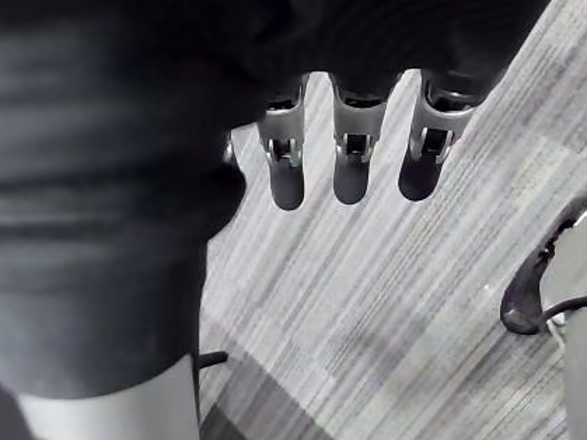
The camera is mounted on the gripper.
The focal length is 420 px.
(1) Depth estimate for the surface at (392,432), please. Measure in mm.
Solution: ~633 mm.
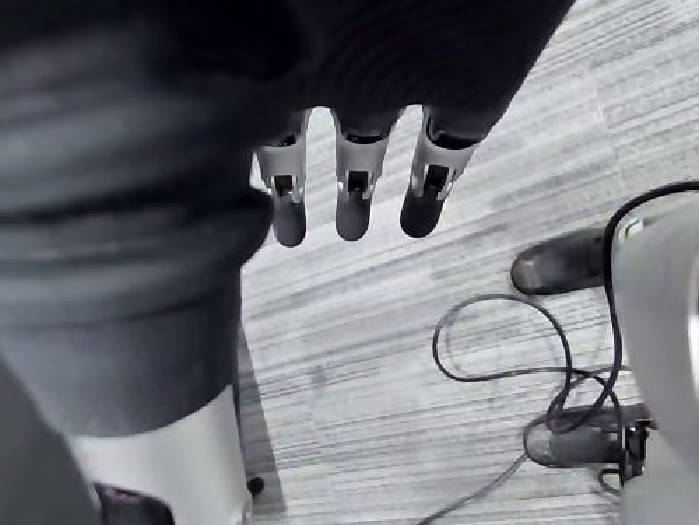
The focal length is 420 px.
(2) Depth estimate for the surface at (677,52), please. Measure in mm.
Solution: ~513 mm.
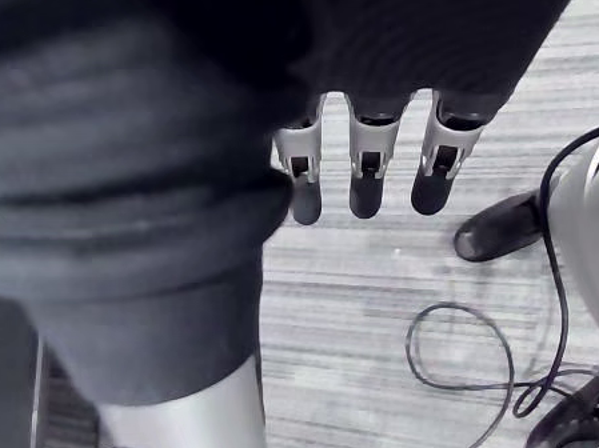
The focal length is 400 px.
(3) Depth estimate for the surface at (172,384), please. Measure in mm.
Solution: ~62 mm.
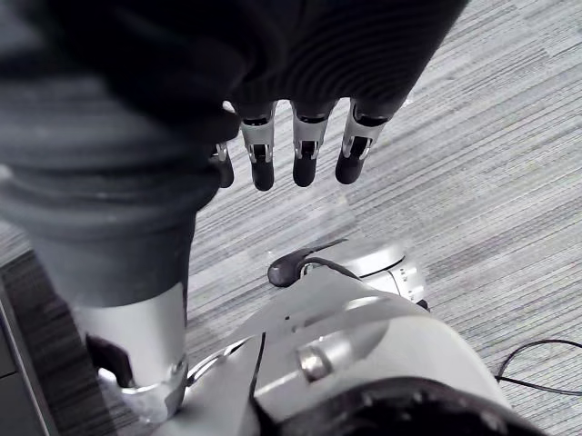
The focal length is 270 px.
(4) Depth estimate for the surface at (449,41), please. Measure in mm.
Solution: ~533 mm.
